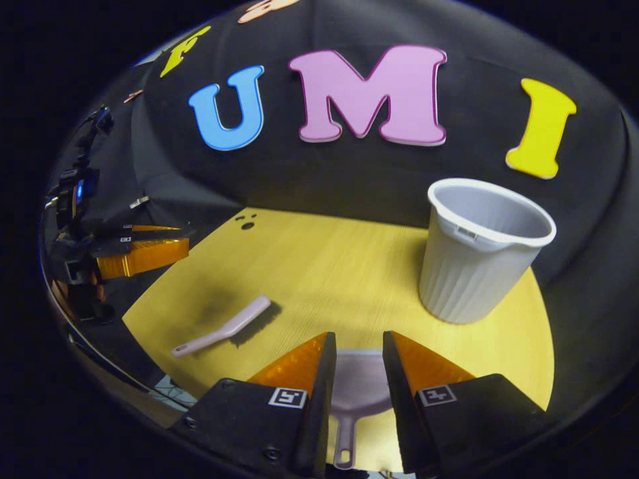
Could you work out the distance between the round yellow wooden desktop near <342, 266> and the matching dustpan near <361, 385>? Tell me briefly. That's roughly 33.7 cm.
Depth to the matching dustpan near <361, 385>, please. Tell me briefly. Roughly 26.4 cm from the viewpoint.
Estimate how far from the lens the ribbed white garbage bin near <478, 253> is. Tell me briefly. Roughly 21.6 cm from the viewpoint.
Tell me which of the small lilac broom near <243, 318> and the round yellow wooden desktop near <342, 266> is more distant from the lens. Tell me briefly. It would be the round yellow wooden desktop.
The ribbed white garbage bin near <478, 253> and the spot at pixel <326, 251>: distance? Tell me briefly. Roughly 43.6 cm in a straight line.
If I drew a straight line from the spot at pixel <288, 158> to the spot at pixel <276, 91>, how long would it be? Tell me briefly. I'd say 24.0 cm.
